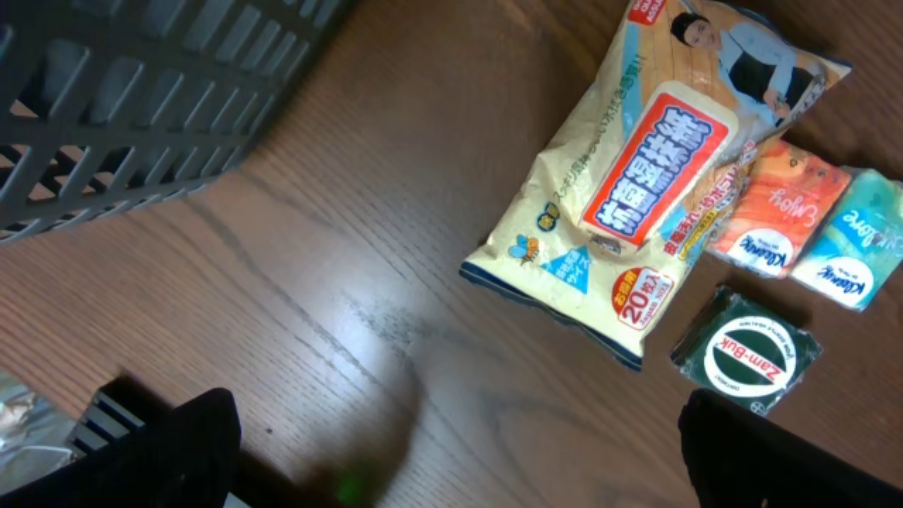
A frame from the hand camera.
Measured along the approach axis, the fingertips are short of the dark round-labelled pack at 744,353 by 0.161 m.
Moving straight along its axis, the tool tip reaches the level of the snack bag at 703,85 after 0.183 m.
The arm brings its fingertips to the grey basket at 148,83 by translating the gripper 0.113 m left, 0.055 m up and 0.107 m forward.
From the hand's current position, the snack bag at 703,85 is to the right.
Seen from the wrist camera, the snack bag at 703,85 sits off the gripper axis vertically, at 0.047 m up.
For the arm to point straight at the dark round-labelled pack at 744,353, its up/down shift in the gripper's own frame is 0.110 m down.
